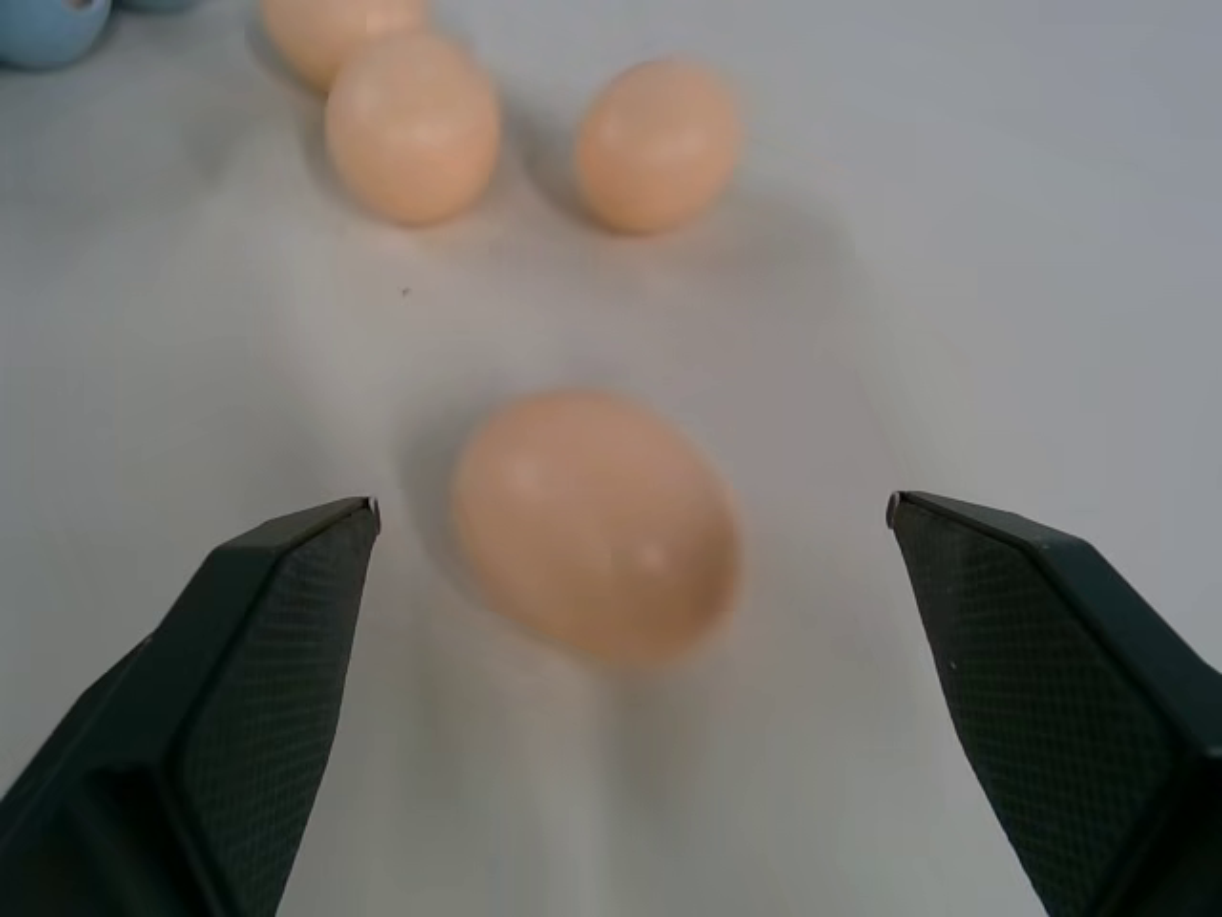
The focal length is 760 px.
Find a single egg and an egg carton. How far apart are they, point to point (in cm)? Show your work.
Single egg: at (596, 522), depth ≈ 10.4 cm
Egg carton: at (48, 29), depth ≈ 16.8 cm
Gap in the image plane ≈ 16.2 cm
Depth gap = 16.8 − 10.4 = 6.4 cm
Distance = √(gap in the image plane² + depth gap²) = √(16.2² + 6.4²) = 17.4 cm
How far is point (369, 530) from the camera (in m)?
0.100
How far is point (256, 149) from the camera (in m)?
0.168
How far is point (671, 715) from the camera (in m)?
0.110
